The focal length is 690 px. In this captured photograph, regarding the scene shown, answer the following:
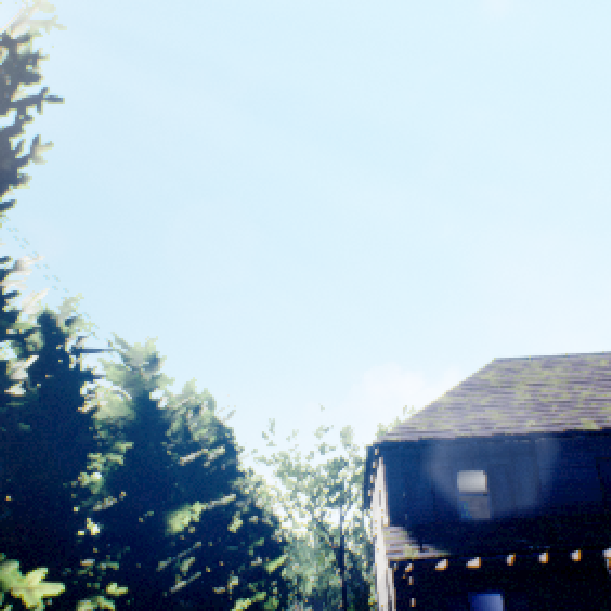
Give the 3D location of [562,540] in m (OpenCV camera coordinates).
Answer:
(7.11, 6.54, 18.55)

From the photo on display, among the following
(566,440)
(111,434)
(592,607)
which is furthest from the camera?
(566,440)

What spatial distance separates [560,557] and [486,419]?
523 cm

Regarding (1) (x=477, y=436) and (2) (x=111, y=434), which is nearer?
(2) (x=111, y=434)

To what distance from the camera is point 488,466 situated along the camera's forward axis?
20474 millimetres

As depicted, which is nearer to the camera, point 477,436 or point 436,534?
point 436,534

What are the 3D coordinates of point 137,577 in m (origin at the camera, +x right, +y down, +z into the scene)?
(-3.62, 5.97, 14.97)

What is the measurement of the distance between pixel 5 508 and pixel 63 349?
2982mm

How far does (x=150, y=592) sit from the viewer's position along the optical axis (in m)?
15.7

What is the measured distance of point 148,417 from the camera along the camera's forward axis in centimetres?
1748

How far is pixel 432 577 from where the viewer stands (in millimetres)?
19210

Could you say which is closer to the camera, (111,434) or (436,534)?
(111,434)

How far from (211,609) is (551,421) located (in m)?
12.0

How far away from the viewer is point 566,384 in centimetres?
2418

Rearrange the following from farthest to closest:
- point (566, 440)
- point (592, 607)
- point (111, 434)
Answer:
1. point (566, 440)
2. point (592, 607)
3. point (111, 434)

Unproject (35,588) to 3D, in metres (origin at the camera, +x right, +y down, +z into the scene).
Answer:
(-2.74, 2.92, 7.08)

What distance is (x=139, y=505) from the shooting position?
647 inches

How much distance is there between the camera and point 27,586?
7048 mm

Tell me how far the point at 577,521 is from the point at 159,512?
462 inches

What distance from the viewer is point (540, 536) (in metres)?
18.8

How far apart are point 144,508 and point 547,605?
37.3 feet

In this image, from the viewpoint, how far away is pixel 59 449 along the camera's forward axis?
1210cm

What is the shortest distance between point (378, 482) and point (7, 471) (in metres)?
14.8
